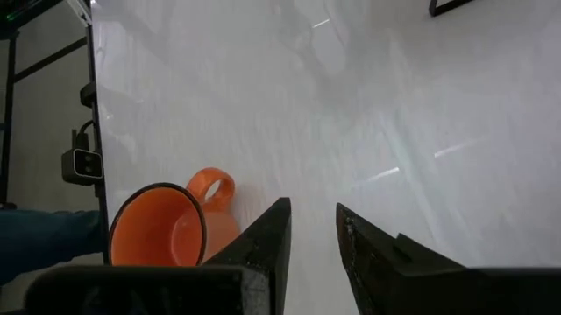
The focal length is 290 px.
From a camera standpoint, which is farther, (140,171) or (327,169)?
(140,171)

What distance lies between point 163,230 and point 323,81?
0.898 feet

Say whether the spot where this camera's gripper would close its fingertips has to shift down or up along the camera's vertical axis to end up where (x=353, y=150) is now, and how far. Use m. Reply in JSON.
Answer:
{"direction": "up", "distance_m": 0.028}

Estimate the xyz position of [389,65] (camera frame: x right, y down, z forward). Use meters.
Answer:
(0.132, -0.116, 0.347)

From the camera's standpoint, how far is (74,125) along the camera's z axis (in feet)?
5.784

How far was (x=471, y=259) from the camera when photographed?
0.895 ft

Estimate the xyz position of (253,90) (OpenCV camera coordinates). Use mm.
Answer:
(-39, -96, 397)

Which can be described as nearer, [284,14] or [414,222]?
[414,222]

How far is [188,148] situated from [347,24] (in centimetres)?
27.7

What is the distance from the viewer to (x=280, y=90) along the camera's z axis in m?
0.385

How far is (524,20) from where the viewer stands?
313 millimetres

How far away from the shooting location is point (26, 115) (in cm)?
195.7

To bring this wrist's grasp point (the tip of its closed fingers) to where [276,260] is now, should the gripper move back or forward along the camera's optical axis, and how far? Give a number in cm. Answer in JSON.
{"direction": "back", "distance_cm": 4.5}

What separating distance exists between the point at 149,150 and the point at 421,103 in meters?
0.377

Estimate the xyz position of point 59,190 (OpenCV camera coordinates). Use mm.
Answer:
(-1324, 184, 1668)

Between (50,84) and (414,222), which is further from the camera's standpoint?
(50,84)

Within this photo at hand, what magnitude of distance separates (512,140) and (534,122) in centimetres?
2.7

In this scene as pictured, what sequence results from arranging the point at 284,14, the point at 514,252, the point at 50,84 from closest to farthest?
1. the point at 514,252
2. the point at 284,14
3. the point at 50,84

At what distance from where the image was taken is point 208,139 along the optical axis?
1.308 feet

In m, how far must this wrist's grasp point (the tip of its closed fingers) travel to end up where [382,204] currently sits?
0.226

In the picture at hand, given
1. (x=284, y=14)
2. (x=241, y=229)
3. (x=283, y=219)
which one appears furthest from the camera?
(x=284, y=14)

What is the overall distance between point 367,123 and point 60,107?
220.5 centimetres

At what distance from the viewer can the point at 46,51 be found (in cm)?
207.7

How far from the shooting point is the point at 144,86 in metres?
0.463

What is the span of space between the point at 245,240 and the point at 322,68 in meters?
0.341

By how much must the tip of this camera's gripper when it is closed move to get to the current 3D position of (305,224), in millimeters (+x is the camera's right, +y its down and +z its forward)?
(17, 57, 220)

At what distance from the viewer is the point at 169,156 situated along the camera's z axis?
41.2 cm
